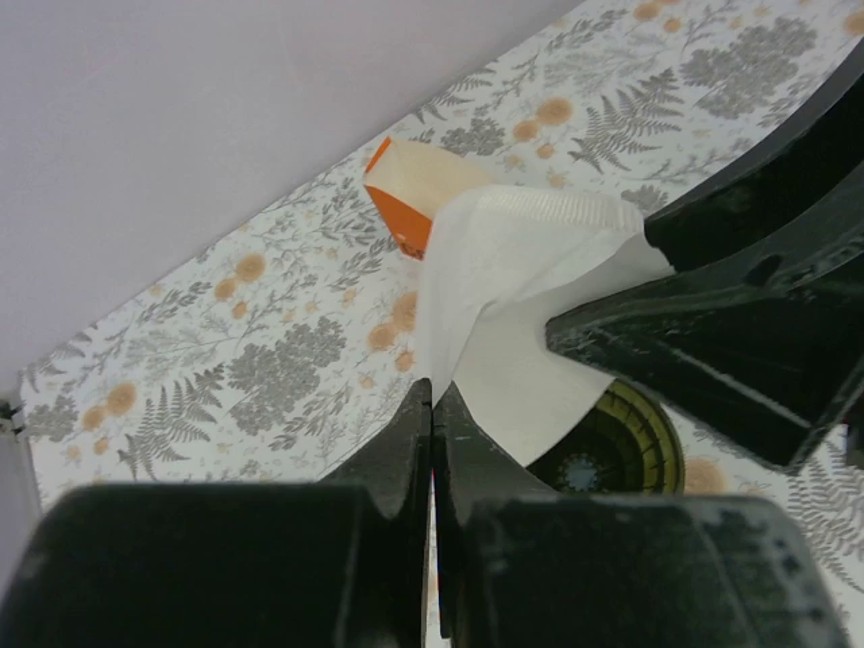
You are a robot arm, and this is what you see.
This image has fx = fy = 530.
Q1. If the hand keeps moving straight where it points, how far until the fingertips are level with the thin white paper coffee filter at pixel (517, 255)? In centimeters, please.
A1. It's 4.6 cm.

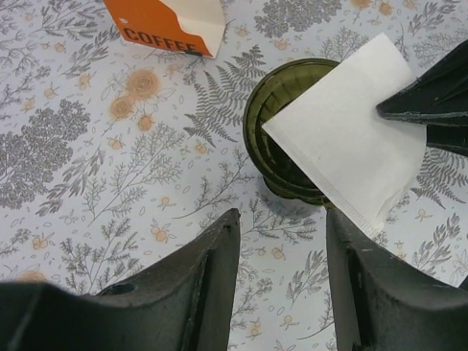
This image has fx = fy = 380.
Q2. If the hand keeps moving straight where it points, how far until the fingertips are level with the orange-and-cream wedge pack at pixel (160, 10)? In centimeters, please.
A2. It's 33.4 cm.

